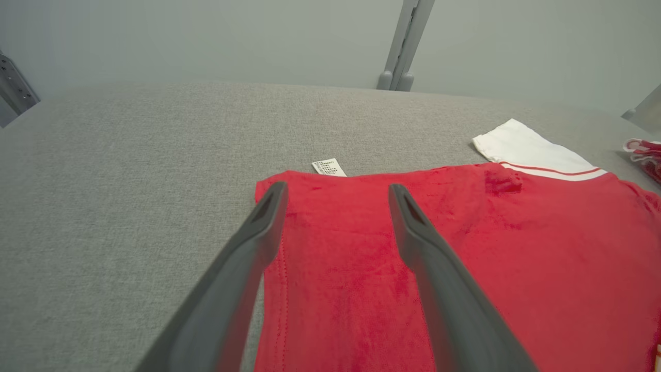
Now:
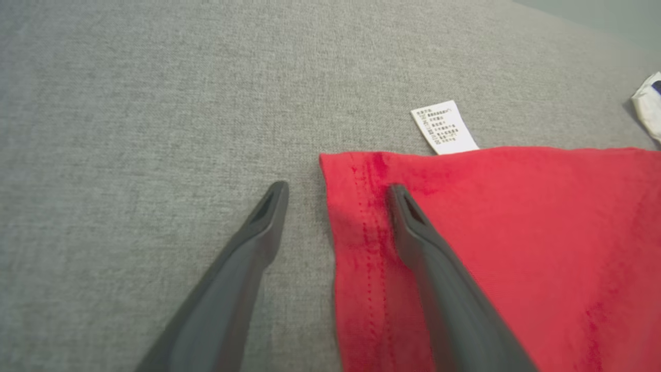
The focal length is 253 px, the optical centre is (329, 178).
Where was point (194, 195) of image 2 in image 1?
[197, 209]
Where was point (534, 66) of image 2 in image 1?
[399, 131]
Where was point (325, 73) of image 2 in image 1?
[266, 151]
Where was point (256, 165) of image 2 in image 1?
[227, 195]
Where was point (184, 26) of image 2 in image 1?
[196, 137]
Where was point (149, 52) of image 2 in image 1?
[179, 150]
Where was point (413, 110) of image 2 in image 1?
[312, 162]
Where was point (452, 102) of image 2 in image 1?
[334, 158]
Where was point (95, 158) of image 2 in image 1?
[153, 197]
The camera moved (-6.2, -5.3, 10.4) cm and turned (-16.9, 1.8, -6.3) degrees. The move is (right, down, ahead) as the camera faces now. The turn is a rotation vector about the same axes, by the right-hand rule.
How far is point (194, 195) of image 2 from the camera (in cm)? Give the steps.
Match in image 1: (197, 209)
Lens distortion: small
Without the rotation = (197, 209) rotated by (16.9, -1.8, 6.3) degrees = (186, 118)
Disparity in y = 118 - 195 = -77 px
Pixels from centre = 118 - 178 = -60 px
Depth = (focal length × move down - pixels from centre × move ahead) / disparity = (253 × (-5.3) - (-60) × 10.4) / (-77) = (-1340.9 - (-624)) / (-77) = -716.9 / (-77) = 9.3 cm
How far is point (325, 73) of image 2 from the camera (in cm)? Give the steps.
Match in image 1: (266, 151)
Lens distortion: small
Without the rotation = (266, 151) rotated by (16.9, -1.8, 6.3) degrees = (260, 62)
Disparity in x = 260 - 325 = -65 px
Pixels from centre = 260 - 329 = -69 px
Depth = (focal length × move right - pixels from centre × move ahead) / disparity = (253 × (-6.2) - (-69) × 10.4) / (-65) = (-1568.6 - (-717.6)) / (-65) = -851 / (-65) = 13.1 cm
